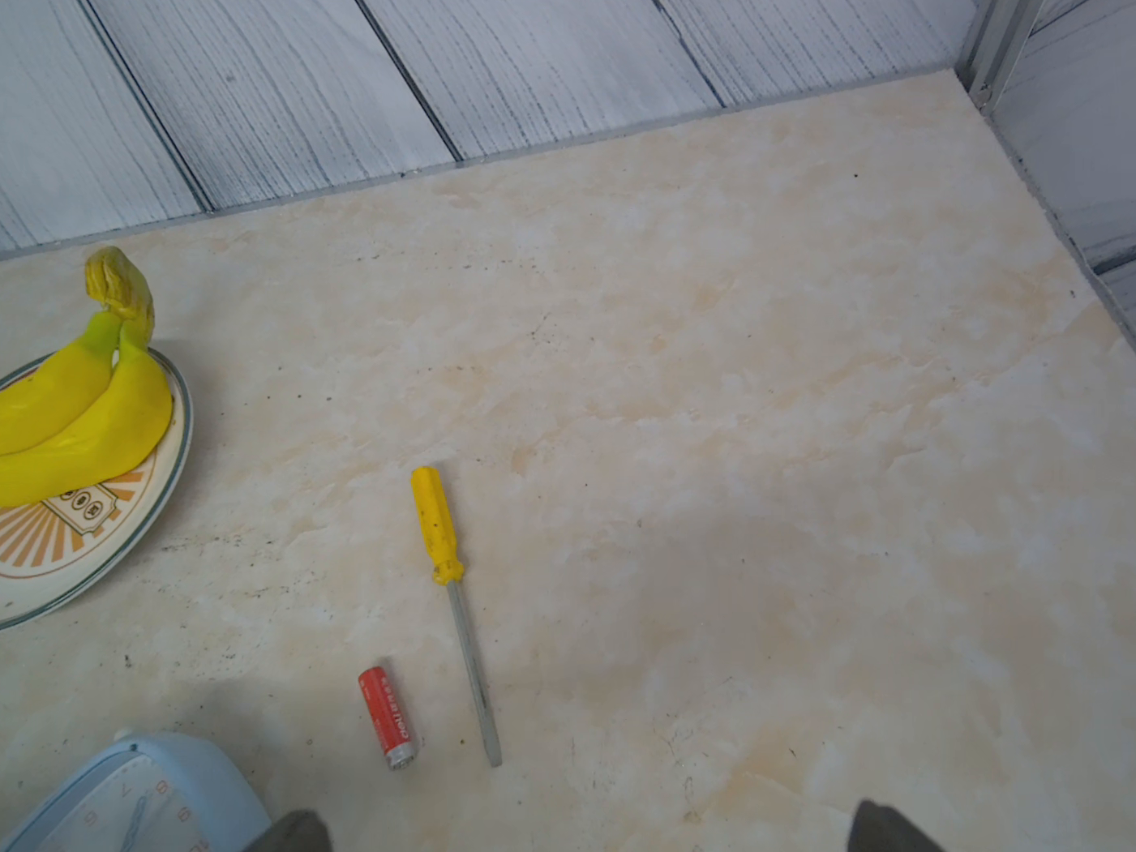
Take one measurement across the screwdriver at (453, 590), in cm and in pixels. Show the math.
True size ≈ 15.4 cm
Opposite edges: (422, 468), (498, 765)
Apparent size = sqrt((498 - 422)^2 + (765 - 468)^2) = 307 px
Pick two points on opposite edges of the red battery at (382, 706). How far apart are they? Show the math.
True size ≈ 4.7 cm
Opposite edges: (368, 670), (406, 764)
Apparent size = sqrt((406 - 368)^2 + (764 - 670)^2) = 101 px
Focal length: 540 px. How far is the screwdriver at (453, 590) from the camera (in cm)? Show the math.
Depth = focal length * true size / apparent size = 540 * 15.4 / 307 = 27.1 cm
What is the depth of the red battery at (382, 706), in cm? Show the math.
Depth = focal length * true size / apparent size = 540 * 4.7 / 101 = 25.1 cm
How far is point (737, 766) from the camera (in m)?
0.248
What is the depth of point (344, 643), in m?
0.294
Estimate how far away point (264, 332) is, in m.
0.400
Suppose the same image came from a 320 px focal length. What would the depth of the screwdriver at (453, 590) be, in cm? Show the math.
Depth = focal length * true size / apparent size = 320 * 15.4 / 307 = 16.1 cm
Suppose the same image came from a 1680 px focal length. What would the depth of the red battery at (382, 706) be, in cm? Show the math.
Depth = focal length * true size / apparent size = 1680 * 4.7 / 101 = 78.2 cm
